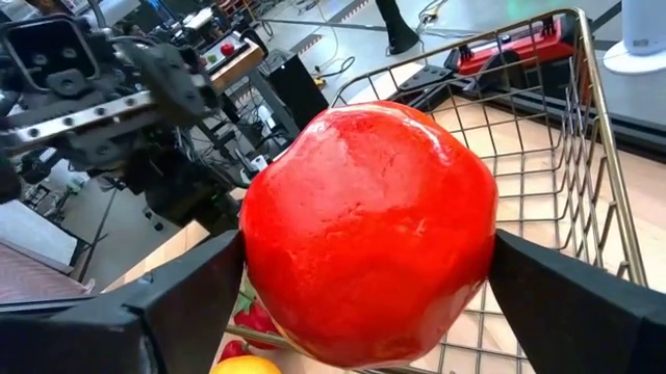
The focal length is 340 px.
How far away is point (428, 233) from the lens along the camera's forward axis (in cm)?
8.5

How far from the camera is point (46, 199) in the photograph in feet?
10.90

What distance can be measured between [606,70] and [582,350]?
6.053 feet

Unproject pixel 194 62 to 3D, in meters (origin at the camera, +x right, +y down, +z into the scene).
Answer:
(-0.110, -0.099, 0.268)

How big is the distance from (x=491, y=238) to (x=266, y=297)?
66 millimetres

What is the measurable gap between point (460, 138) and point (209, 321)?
1.243 ft

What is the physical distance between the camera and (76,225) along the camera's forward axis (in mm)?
3309

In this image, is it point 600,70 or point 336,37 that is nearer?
point 600,70

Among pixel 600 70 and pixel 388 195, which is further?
pixel 600 70

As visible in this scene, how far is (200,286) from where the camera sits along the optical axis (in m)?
0.08

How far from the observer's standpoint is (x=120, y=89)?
0.26 meters

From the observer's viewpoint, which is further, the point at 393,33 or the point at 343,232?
the point at 393,33

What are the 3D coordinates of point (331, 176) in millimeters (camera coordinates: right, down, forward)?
(0, -3, 91)

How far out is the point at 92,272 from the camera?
2.49 meters

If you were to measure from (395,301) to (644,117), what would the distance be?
1584 millimetres

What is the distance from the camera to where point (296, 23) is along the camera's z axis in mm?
4393

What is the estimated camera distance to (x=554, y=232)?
27.1 cm

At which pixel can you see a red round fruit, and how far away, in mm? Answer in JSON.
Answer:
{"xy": [370, 229], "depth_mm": 85}
